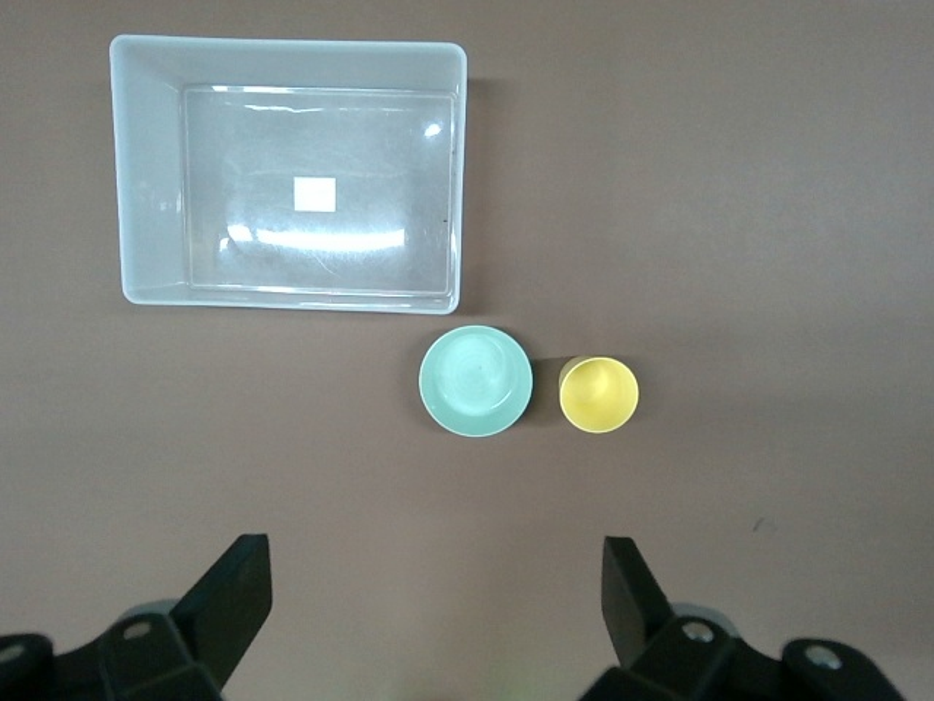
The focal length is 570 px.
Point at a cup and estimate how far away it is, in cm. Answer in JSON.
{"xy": [599, 390], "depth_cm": 59.2}
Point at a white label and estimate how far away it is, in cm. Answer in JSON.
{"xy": [315, 193], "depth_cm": 61.2}
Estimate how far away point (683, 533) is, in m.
0.67
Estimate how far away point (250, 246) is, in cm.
62.1
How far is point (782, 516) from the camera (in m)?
0.66
